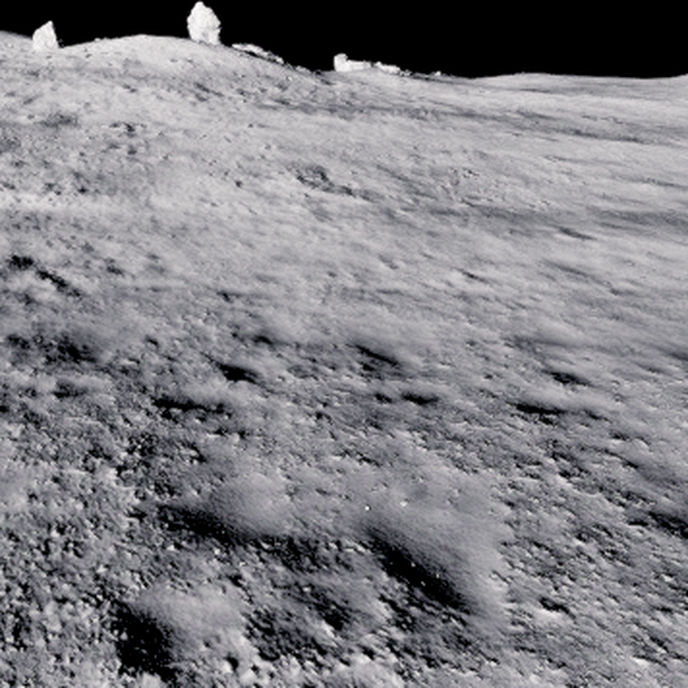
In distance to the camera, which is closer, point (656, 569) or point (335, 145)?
point (656, 569)

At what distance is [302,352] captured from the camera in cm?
844

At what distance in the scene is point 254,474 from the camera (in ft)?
18.8

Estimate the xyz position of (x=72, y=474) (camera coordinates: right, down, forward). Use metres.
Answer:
(-2.49, 1.18, 5.62)

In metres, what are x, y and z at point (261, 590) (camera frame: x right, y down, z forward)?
(-0.58, 1.72, 4.41)

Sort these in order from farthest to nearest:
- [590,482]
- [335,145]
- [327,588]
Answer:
[335,145] > [590,482] > [327,588]

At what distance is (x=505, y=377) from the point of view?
25.7 ft

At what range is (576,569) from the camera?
15.5 ft

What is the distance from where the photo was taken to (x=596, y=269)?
40.4 ft

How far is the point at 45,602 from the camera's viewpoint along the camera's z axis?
423cm

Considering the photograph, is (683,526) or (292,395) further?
(292,395)

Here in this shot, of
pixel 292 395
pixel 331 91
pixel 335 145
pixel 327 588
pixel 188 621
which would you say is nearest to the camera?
pixel 188 621

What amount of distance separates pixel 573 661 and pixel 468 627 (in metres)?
0.64

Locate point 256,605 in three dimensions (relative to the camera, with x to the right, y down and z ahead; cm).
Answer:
(-61, 178, 428)

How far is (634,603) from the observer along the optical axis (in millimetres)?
4409

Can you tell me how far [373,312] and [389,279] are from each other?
181cm

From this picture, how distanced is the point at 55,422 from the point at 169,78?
37.8 m

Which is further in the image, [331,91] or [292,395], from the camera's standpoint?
[331,91]

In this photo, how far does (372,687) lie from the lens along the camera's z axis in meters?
3.74

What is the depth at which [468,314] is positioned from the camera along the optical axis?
10042 mm

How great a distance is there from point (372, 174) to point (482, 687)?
17877 mm

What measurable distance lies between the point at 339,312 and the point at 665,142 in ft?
75.8

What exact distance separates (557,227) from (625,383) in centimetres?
839
